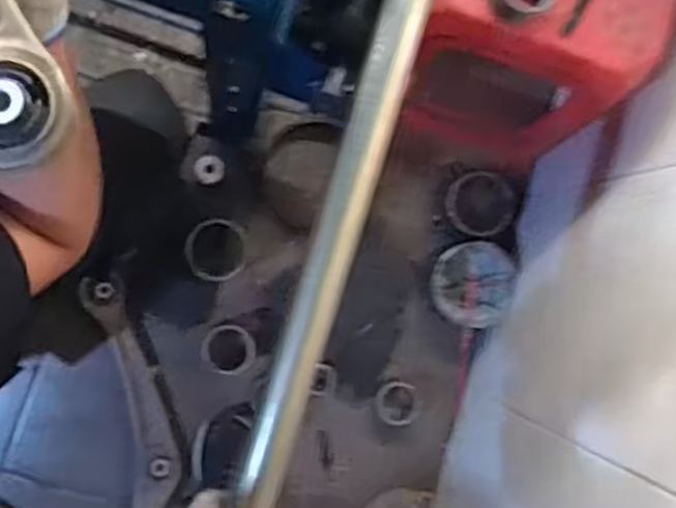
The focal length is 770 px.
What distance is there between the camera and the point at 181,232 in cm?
110.6

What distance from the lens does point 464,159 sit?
1.125 m

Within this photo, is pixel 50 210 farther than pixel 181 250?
No

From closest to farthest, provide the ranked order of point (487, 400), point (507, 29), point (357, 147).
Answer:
point (357, 147), point (507, 29), point (487, 400)

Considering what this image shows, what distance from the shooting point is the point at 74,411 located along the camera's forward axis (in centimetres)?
110.1

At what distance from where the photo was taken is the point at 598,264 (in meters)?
0.887

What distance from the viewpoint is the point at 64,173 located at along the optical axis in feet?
1.909

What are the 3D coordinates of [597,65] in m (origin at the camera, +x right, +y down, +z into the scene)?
(0.274, -0.198, 0.801)

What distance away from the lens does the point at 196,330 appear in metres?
1.137

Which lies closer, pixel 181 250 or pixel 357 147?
pixel 357 147

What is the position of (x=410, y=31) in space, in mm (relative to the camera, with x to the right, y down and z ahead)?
(50, -153, 522)

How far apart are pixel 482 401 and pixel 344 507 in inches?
10.61

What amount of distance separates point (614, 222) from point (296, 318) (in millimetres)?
517

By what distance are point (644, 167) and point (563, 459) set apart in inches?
13.24

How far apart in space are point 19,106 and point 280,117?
70.0 centimetres

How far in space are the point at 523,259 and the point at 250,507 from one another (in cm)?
69.3

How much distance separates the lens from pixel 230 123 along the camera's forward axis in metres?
1.074

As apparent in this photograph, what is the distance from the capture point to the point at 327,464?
3.792 ft

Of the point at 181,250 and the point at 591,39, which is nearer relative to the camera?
the point at 591,39

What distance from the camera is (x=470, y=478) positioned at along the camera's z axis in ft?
3.422

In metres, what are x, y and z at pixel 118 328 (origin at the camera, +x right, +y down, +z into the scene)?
(-0.306, 0.103, 1.075)

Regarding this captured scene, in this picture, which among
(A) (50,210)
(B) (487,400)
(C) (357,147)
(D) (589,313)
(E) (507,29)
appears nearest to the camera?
(C) (357,147)

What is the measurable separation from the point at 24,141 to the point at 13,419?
32.27 inches
